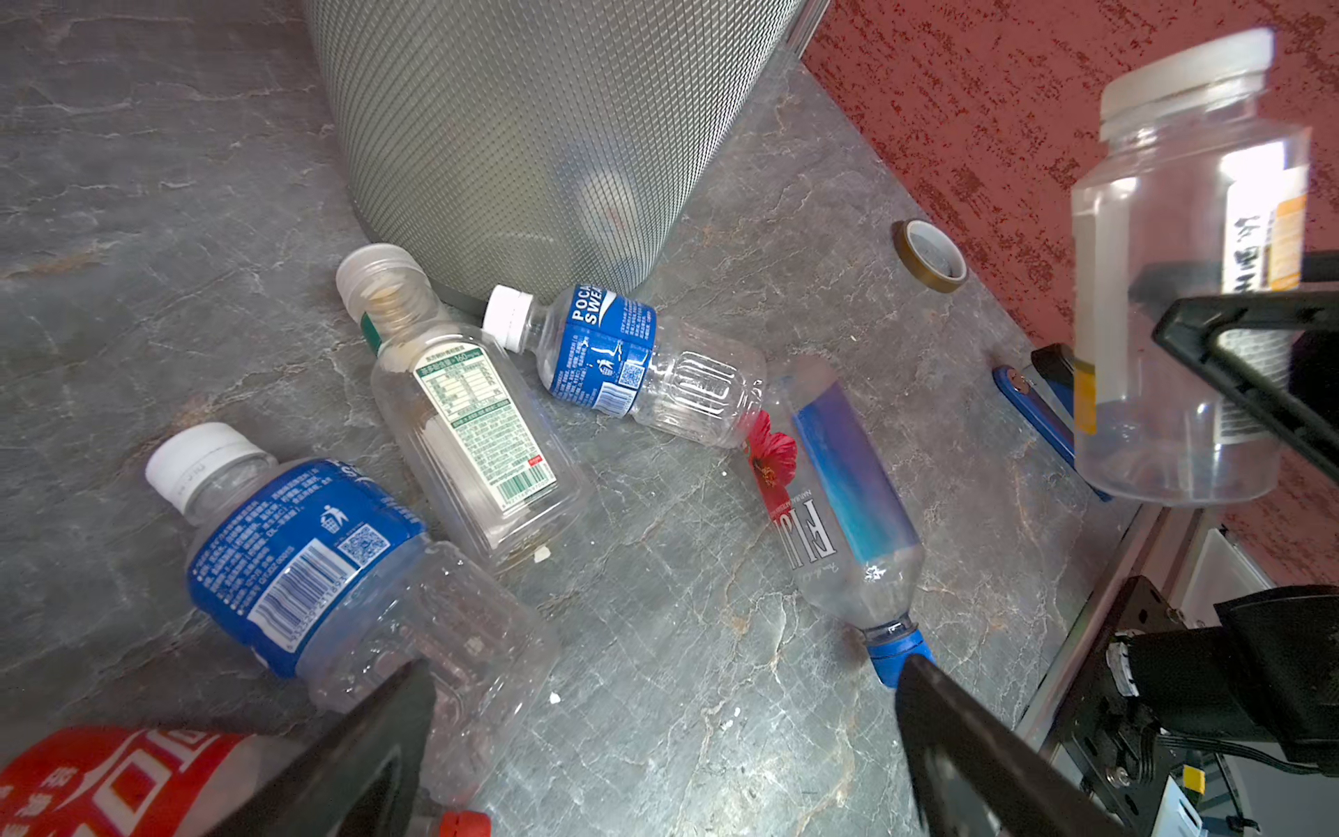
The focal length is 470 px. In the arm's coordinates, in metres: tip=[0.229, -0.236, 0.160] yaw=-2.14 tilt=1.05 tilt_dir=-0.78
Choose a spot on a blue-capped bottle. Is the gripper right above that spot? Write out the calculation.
Blue-capped bottle: pixel (830, 495)
Spot straight below the gripper: (543, 709)
Gap right in the picture ~ 0.134 m
Gap up in the picture ~ 0.094 m
Picture right, in the arm's axes = (cos(yaw), sin(yaw)) = (cos(-2.14), sin(-2.14)) = (-0.539, -0.842)
Picture up, in the arm's axes = (-sin(yaw), cos(yaw)) = (0.842, -0.539)
Move = gap right * picture right + gap up * picture up = 0.134 * (-0.539, -0.842) + 0.094 * (0.842, -0.539) = (0.007, -0.163) m
Target = tip + move = (0.229, -0.236) + (0.007, -0.163) = (0.236, -0.399) m
Length of the move = sqrt(0.007**2 + (-0.163)**2) = 0.163 m
Lined up (within 0.02 m)? 0.163 >= 0.02, so no
